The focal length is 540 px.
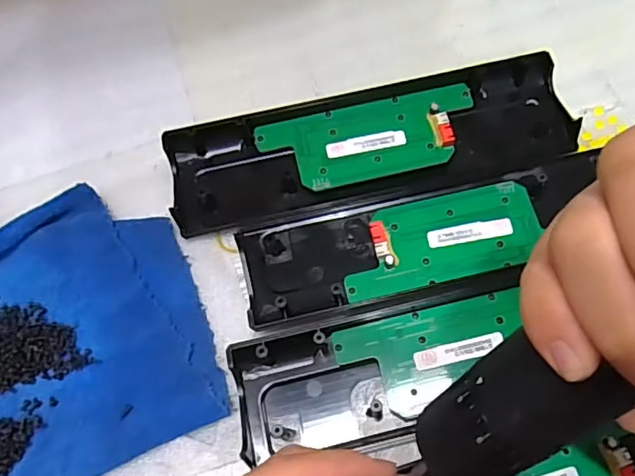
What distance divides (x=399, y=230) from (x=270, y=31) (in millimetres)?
189

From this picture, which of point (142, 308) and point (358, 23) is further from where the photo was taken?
point (358, 23)

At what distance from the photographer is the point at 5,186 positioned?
364mm

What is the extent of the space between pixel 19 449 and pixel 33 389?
0.031 metres

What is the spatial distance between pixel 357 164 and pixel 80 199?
16.7 centimetres

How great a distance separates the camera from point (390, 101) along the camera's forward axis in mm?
347

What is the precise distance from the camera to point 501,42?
0.376 m

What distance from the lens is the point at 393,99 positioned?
0.347 m

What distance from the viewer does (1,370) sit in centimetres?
30.8

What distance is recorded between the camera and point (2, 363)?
308mm

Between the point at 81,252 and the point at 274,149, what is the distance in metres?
0.128

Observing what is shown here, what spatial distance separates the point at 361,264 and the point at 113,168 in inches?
6.81

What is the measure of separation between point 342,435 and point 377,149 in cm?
17.1

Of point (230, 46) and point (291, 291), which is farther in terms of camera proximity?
point (230, 46)

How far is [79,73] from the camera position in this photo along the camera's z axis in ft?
1.287

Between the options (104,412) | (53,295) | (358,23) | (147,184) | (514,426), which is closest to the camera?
(514,426)

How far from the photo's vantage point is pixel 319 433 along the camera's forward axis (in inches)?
10.81

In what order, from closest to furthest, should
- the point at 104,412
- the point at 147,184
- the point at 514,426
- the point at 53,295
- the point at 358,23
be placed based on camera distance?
the point at 514,426
the point at 104,412
the point at 53,295
the point at 147,184
the point at 358,23

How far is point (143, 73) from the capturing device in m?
0.389

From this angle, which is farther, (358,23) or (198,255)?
(358,23)

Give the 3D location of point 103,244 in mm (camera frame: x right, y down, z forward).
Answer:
(-122, 5, 326)

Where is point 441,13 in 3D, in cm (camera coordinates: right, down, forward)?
(9.0, -15.9, 39.2)

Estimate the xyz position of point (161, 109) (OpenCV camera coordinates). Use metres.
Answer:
(-0.101, -0.083, 0.375)
